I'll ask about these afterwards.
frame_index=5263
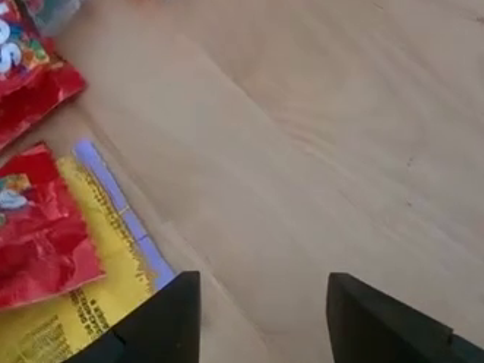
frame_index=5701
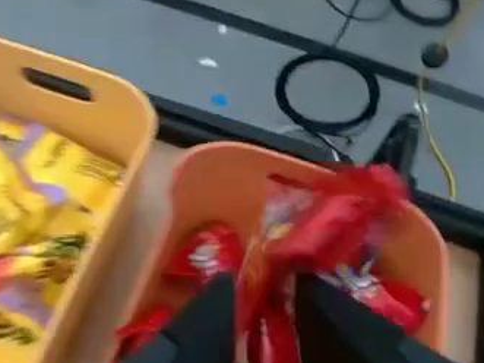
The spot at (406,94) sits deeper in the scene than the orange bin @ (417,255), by 136.7 centimeters.
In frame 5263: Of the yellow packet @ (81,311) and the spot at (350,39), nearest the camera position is the yellow packet @ (81,311).
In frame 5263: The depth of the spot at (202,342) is 14.0 centimeters.
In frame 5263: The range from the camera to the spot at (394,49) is 15.6 centimeters.
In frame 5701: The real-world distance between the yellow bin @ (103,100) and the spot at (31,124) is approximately 6.0 centimeters.
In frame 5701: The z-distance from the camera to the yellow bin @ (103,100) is 27.2 centimeters.
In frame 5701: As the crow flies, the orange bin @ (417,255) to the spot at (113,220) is 15.5 centimeters.
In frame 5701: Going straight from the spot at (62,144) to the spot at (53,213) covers 4.9 centimeters.
